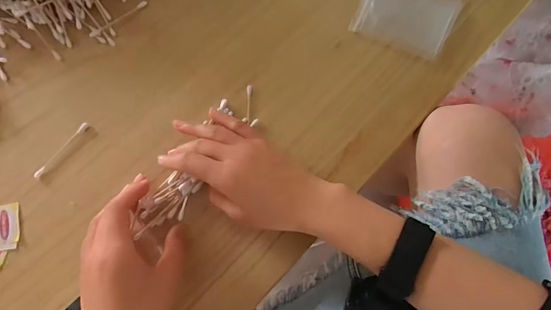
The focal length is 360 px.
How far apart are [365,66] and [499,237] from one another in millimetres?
213

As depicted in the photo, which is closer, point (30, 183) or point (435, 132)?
point (435, 132)

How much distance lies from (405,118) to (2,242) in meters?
0.427

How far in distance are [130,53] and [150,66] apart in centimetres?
2.9

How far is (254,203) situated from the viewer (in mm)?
310

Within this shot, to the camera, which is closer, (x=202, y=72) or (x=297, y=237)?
(x=297, y=237)

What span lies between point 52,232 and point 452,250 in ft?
1.231

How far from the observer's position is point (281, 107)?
0.383 m

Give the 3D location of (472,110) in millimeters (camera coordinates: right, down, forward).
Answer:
(189, -43, 329)

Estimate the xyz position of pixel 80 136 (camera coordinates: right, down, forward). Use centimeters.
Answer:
(-20.3, -2.0, 38.5)

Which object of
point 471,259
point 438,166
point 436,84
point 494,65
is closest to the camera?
point 471,259

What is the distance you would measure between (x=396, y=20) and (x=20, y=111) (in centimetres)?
42.7

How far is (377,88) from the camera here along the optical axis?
0.382m

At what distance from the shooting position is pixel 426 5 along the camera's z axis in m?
0.386

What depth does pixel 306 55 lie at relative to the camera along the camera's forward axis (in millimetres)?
393

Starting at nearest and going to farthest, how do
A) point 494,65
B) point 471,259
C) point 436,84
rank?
point 471,259 < point 436,84 < point 494,65

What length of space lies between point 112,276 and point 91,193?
12.4 centimetres

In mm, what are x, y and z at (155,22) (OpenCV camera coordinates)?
(-136, -151, 410)

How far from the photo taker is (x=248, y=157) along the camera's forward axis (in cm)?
31.9

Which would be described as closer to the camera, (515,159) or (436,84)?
(515,159)

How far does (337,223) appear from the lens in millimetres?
295

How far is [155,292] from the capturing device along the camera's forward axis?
293 millimetres

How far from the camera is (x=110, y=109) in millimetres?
393
